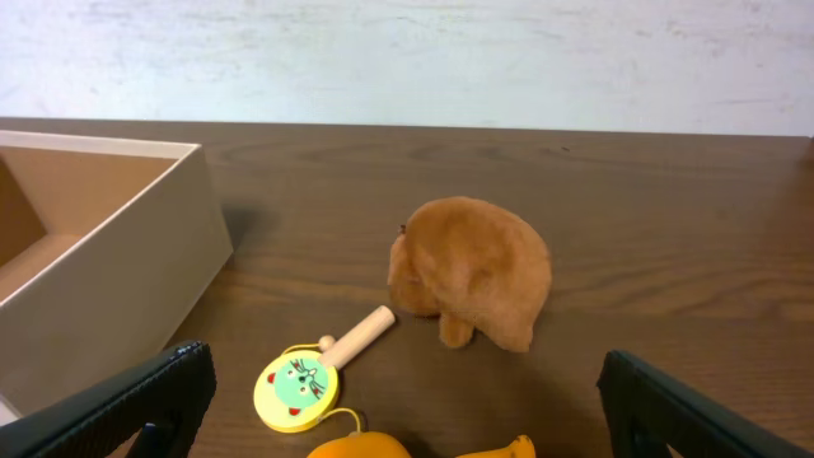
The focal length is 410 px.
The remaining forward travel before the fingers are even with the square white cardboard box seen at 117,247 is 13.5 centimetres.
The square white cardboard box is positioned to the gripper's left.
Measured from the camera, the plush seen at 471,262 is 24.6 centimetres away.
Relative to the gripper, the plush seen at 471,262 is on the right.
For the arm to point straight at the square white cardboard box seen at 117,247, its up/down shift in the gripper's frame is 3.6 centimetres down.
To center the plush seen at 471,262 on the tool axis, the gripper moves 3.9 centimetres right and 5.0 centimetres down.
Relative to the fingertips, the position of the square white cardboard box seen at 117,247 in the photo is higher.
